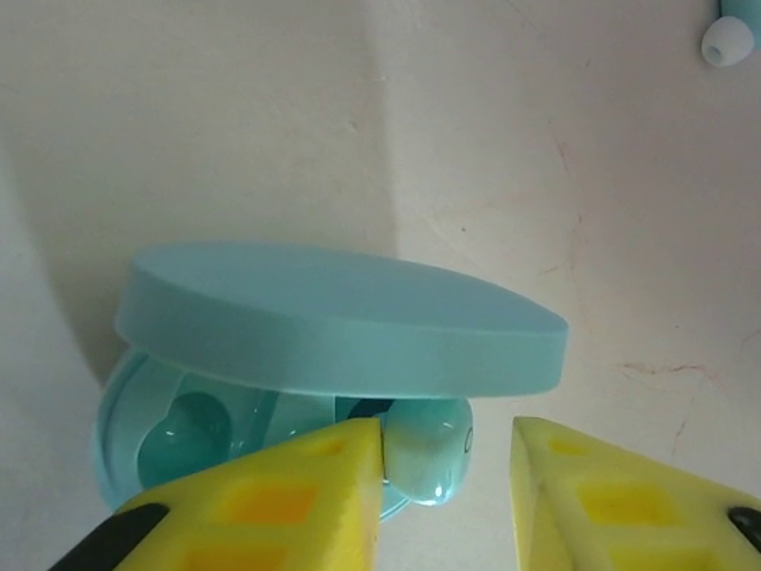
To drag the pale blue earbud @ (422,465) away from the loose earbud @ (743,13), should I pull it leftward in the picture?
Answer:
Yes.
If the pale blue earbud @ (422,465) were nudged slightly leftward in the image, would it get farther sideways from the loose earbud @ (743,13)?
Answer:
Yes.
